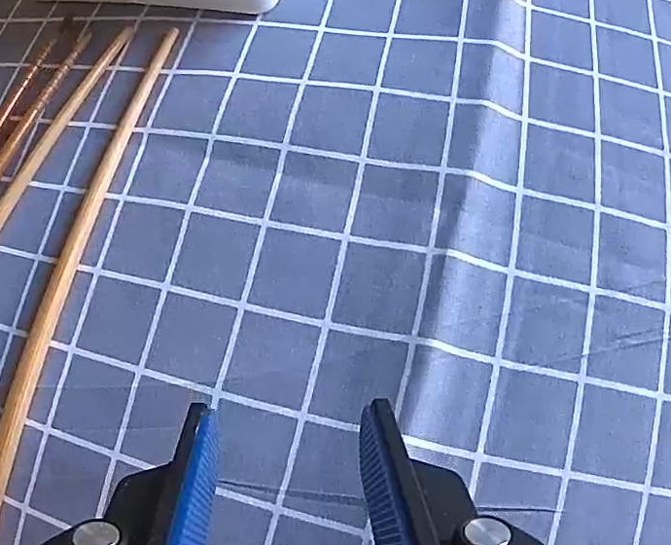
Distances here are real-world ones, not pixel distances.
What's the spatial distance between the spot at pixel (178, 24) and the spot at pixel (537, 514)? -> 21.7 cm
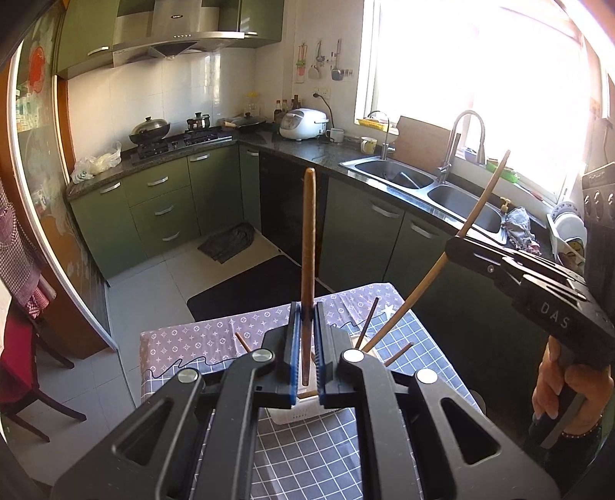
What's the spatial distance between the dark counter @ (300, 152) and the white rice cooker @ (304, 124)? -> 31.8 cm
